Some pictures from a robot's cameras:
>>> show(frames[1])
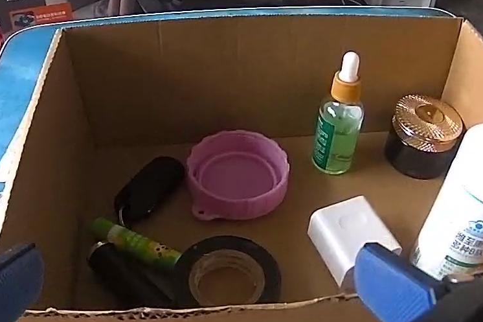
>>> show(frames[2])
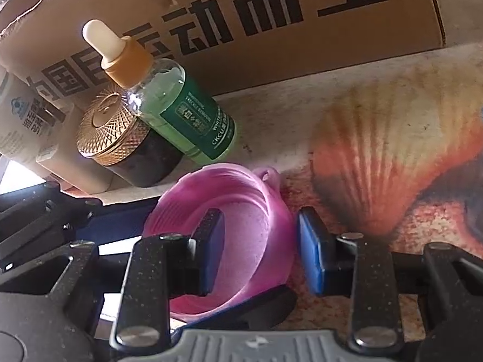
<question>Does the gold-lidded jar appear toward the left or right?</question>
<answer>left</answer>
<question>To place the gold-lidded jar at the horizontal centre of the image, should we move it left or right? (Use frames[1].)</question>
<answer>left</answer>
